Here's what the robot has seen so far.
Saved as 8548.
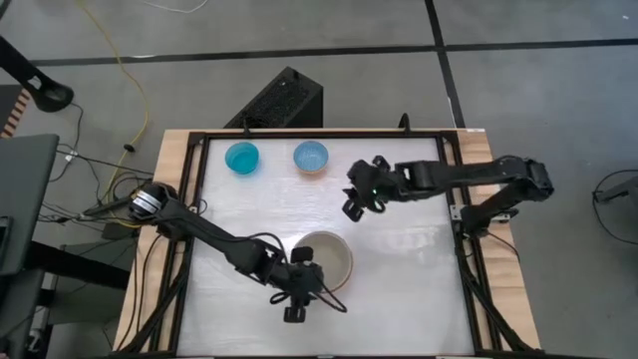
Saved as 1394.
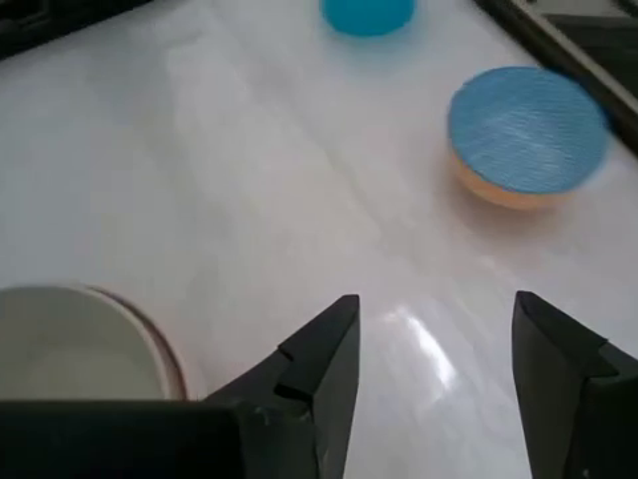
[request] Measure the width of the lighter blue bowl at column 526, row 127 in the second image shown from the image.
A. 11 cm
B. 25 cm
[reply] A.
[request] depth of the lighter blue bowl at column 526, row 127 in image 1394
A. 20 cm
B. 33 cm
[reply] B.
